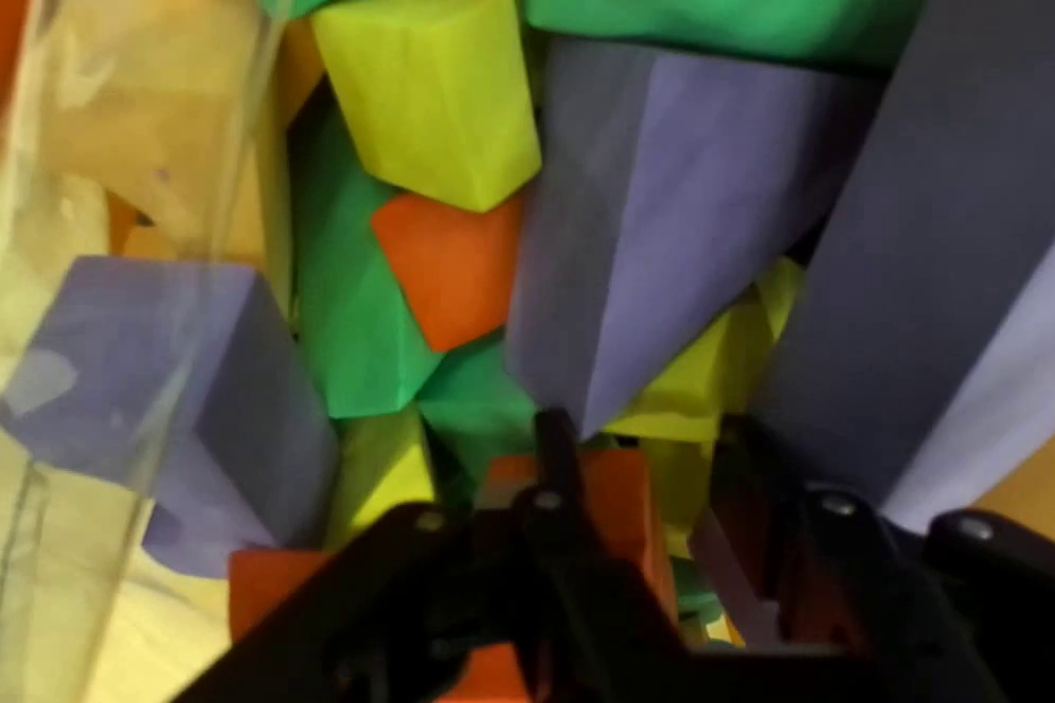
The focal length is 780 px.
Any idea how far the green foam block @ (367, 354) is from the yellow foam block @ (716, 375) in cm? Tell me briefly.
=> About 7.6 cm apart.
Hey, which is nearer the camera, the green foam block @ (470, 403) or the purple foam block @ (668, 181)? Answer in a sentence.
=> It's the purple foam block.
